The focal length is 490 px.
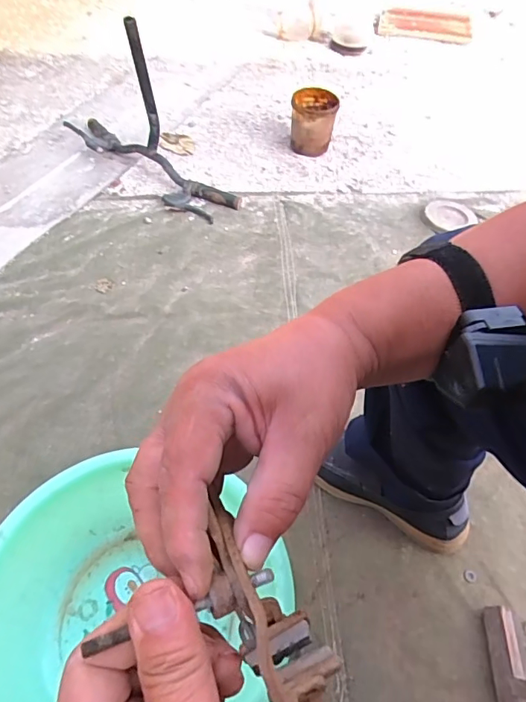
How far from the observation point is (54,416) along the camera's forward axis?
30.67 inches

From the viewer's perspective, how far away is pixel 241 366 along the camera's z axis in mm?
218

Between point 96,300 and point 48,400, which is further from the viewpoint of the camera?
point 96,300

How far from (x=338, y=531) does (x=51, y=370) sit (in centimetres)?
53.4

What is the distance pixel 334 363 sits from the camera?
9.06 inches

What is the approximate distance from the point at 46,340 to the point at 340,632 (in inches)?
25.92

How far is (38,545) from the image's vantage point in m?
0.597

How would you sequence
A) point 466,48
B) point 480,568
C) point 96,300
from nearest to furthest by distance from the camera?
1. point 480,568
2. point 96,300
3. point 466,48

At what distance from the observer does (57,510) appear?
60.7 cm

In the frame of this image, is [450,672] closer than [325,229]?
Yes

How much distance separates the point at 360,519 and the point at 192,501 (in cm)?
57.7

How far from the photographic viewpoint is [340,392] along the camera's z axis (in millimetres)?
227

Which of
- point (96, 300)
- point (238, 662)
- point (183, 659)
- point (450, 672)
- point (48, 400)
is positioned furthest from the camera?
point (96, 300)

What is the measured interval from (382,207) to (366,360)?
1.003m

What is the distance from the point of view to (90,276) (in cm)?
97.1

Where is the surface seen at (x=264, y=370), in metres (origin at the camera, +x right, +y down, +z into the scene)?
(0.001, 0.009, 0.217)

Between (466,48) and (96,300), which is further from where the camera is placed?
(466,48)

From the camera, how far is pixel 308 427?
21.3 centimetres

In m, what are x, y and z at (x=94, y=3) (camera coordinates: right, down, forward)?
(-0.599, -1.235, 1.729)

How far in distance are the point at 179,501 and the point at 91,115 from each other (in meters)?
1.372

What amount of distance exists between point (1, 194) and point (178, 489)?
1.135m

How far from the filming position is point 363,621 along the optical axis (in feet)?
2.099

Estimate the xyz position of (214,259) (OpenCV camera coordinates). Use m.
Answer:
(-0.102, -0.190, 1.016)
